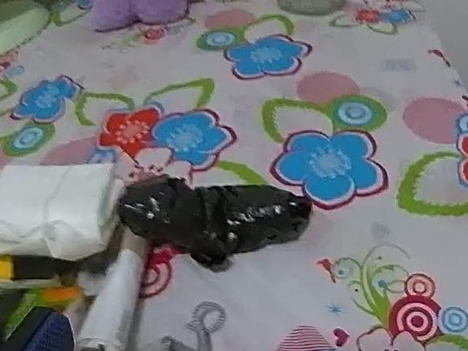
Input: Whats the length of the black plastic bag at (211, 222)
Output: About 104 millimetres.
